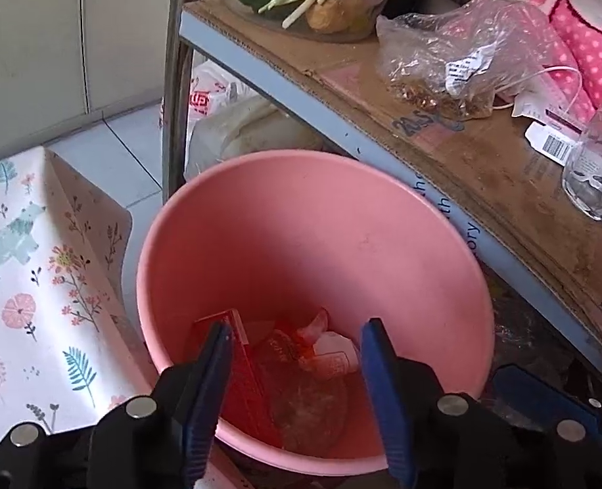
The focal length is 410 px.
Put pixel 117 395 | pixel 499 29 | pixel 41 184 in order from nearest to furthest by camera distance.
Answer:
pixel 117 395, pixel 41 184, pixel 499 29

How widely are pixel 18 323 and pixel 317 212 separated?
23.9cm

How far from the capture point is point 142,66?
0.932 m

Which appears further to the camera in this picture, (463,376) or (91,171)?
(91,171)

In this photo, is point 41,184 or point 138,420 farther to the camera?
point 41,184

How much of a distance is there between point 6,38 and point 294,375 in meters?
0.846

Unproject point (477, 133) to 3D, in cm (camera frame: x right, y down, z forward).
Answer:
(15.8, -9.8, 32.8)

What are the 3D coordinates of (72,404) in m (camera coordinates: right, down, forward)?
(-0.111, 0.079, 0.165)

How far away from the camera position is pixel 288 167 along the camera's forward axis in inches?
11.82

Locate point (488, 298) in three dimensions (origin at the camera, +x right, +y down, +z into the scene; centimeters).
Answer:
(12.5, 3.7, 24.8)

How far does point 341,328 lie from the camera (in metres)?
0.416

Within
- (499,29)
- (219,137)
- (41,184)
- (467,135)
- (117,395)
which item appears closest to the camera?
(117,395)

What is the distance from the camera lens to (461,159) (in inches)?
11.63

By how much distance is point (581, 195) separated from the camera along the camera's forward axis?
293 mm

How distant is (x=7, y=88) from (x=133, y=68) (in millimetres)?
342

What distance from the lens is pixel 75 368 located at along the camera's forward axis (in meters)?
0.173

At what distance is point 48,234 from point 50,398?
95mm

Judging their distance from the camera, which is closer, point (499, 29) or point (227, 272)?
point (499, 29)

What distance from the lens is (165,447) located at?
2.80 inches

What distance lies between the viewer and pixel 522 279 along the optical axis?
27.7 cm

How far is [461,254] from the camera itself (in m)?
0.277

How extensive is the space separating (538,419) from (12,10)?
96.9cm

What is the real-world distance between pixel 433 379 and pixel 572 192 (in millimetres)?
306
